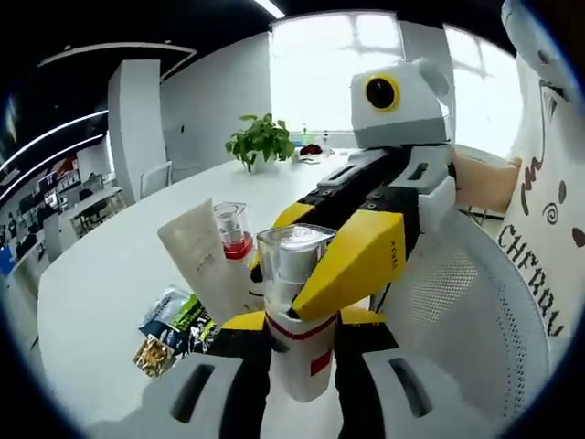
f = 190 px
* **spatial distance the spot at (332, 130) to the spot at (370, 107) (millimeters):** 2370
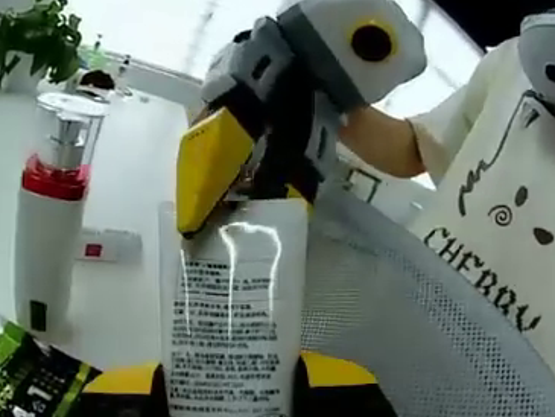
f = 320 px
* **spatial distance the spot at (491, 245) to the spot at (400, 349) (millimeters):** 113
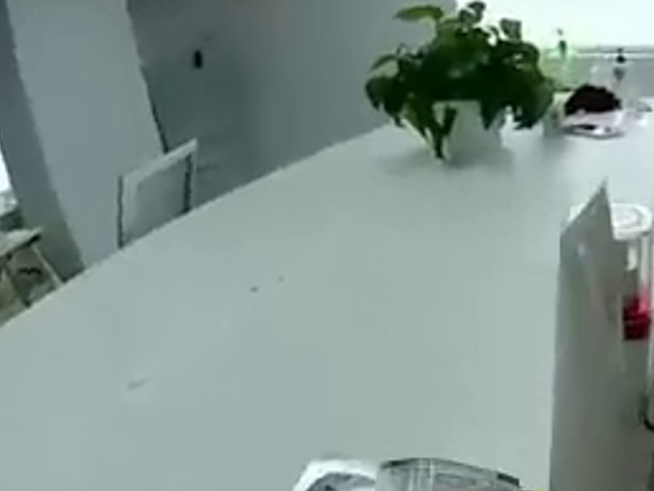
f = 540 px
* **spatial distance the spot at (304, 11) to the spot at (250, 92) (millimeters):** 623
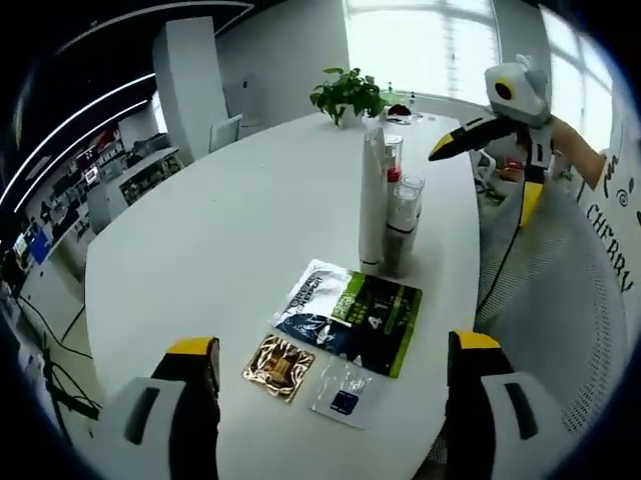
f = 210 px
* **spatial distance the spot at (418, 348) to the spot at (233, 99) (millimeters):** 3841
